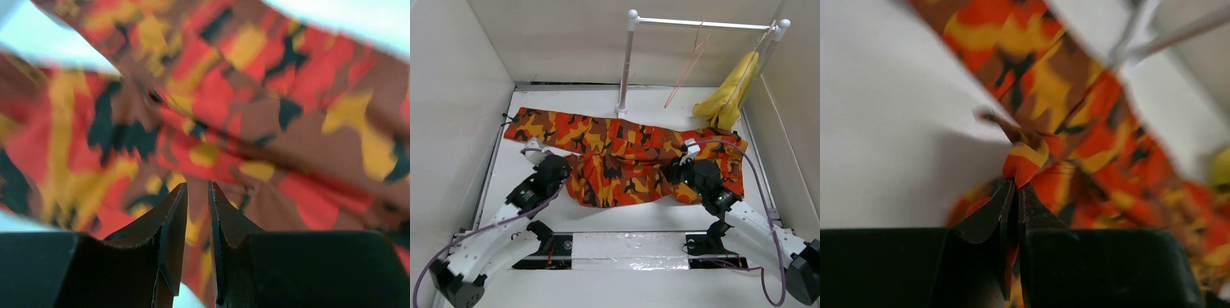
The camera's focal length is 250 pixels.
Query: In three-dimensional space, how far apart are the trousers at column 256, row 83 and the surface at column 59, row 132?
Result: ~29.0 cm
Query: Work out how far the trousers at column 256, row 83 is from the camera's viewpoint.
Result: Roughly 32.2 cm.
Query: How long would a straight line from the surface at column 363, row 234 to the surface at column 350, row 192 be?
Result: Best guess: 22.1 cm.
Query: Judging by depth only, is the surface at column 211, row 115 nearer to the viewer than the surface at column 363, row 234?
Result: no
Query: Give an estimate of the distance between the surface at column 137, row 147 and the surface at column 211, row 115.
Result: Straight line: 12.4 cm.
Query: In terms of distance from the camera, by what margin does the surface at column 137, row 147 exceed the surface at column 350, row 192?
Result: 11.2 cm.
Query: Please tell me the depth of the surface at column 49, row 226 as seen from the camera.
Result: I'd estimate 32.5 cm.
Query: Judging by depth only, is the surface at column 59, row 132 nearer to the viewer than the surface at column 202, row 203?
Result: no
